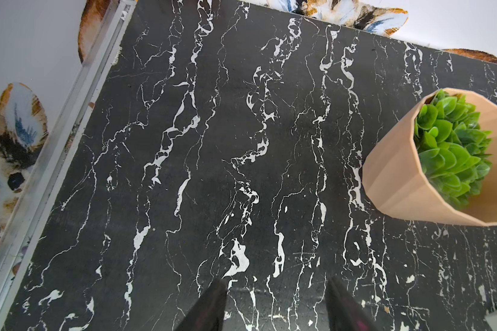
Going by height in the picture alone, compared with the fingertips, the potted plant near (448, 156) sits higher.
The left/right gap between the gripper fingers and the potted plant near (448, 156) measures 159 millimetres right.
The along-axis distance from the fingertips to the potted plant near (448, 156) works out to 112 millimetres.
